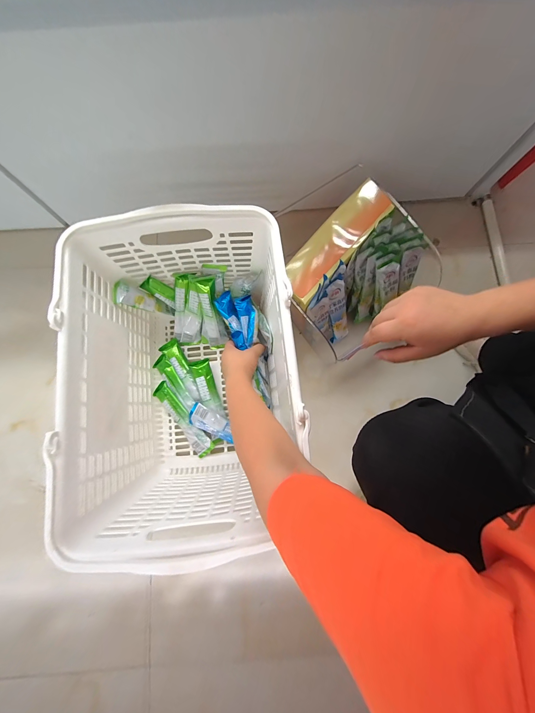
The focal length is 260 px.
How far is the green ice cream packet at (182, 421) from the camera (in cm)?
51.0
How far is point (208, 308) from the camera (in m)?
0.500
